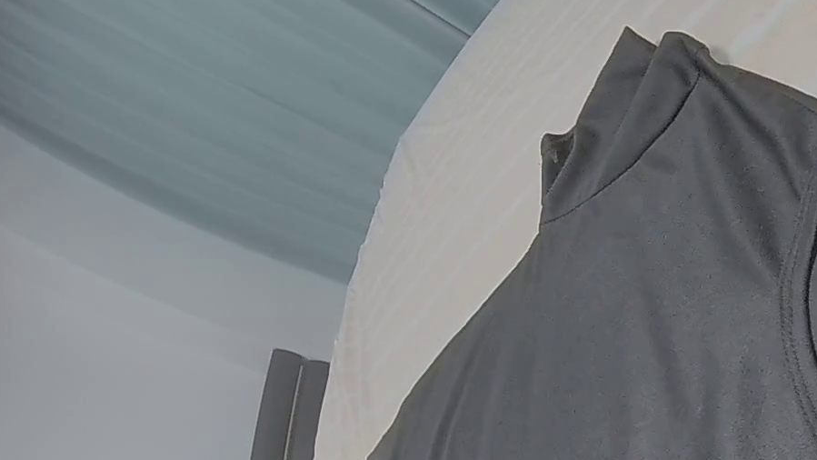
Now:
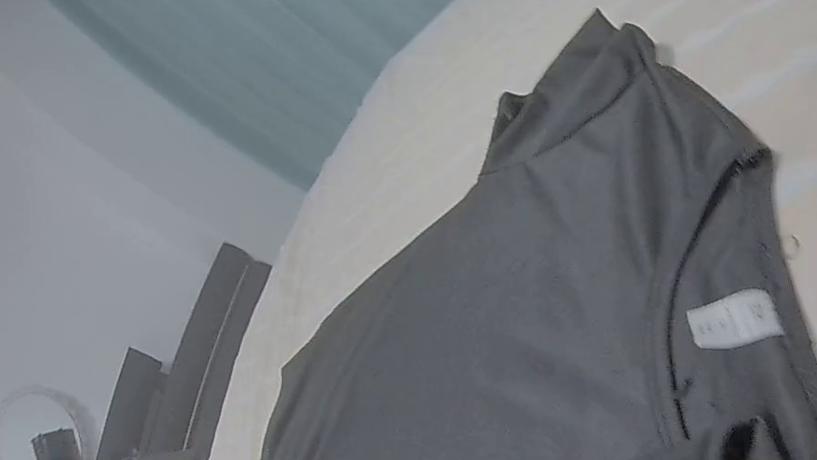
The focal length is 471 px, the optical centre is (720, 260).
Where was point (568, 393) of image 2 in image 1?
[716, 436]
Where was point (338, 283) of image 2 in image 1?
[405, 364]
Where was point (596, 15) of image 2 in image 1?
[627, 33]
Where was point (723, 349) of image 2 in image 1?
out of view
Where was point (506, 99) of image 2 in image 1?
[549, 141]
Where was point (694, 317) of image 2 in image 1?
out of view
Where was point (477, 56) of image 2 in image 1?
[496, 110]
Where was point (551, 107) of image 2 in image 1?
[602, 138]
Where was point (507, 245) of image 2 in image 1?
[594, 290]
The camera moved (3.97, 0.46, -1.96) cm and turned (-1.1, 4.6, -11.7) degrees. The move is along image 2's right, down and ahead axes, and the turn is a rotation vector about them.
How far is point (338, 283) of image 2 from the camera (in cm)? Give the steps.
Same point in image 1: (405, 364)
Lens distortion: too large to triangulate
Estimated depth ≈ 48.7 cm
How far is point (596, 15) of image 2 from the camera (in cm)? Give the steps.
Same point in image 1: (627, 33)
Lens distortion: too large to triangulate
Estimated depth ≈ 34.6 cm
